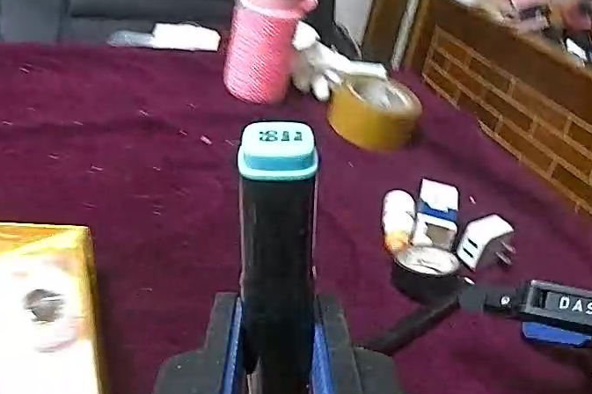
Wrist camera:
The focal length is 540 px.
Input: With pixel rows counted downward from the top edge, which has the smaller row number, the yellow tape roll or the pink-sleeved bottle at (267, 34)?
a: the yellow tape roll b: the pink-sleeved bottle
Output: b
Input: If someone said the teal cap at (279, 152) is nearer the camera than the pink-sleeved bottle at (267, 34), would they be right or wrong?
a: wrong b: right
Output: b
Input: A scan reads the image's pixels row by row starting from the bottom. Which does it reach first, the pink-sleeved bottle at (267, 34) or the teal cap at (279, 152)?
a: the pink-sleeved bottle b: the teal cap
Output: b
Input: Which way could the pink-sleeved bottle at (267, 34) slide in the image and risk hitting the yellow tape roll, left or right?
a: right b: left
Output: a
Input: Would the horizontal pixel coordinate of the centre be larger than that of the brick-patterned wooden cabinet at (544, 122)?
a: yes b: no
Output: b
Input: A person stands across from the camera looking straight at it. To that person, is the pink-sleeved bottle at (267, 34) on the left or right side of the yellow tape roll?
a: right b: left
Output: a
